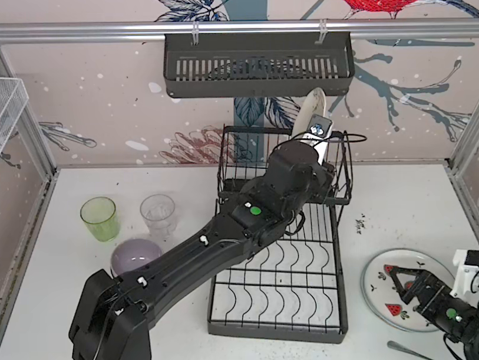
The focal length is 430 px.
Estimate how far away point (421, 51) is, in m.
1.019
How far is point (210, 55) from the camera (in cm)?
96.4
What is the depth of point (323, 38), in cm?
93.5
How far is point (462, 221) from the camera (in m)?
1.114
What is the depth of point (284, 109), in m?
1.149
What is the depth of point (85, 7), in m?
0.926
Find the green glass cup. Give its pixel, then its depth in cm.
(99, 213), 102.7 cm
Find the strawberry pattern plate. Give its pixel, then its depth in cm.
(379, 289), 96.3 cm
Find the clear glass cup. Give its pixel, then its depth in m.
(158, 210), 1.089 m
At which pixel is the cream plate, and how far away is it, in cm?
(314, 99), 87.0 cm
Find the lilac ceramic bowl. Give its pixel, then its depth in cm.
(125, 259), 94.1 cm
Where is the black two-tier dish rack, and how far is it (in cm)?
(293, 289), 96.1 cm
